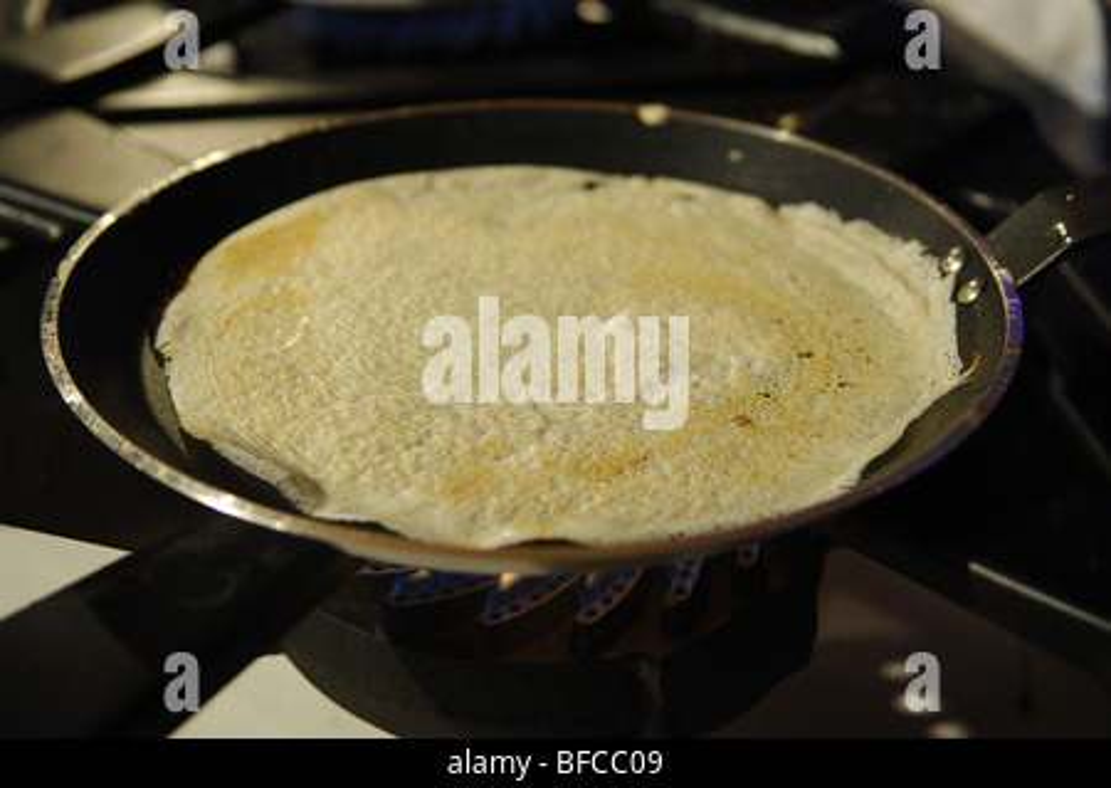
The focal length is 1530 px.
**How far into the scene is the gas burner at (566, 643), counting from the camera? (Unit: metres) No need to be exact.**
0.41 metres.

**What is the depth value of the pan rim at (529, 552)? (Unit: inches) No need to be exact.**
13 inches.

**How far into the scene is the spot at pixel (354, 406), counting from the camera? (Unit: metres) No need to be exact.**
0.40 metres.

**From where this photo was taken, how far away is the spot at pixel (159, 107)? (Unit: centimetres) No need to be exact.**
59 centimetres.

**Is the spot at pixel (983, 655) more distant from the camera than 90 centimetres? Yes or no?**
No.

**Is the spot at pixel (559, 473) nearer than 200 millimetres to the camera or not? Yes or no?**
No.

